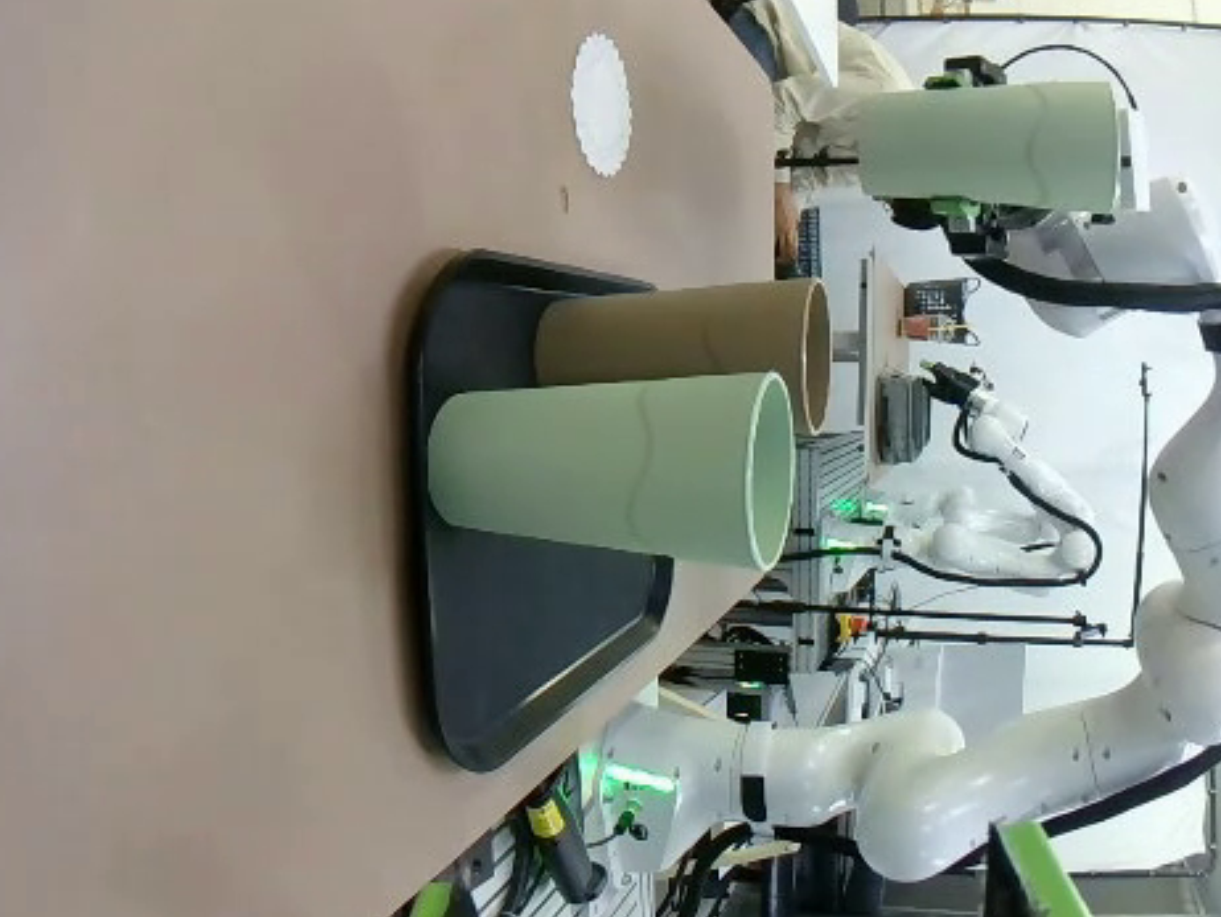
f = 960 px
Question: How much jaw opening does the pale green tapered matte tumbler @ (675,469) require, in cm?
Answer: roughly 6.8cm

Question: How much distance separates the camera from the pale green tapered matte tumbler @ (675,469), in cm?
Answer: It's about 37.0cm away.

Question: Actual length of the pale green tapered matte tumbler @ (675,469), please. (Unit: cm)
Answer: Around 16.2cm, longest side.

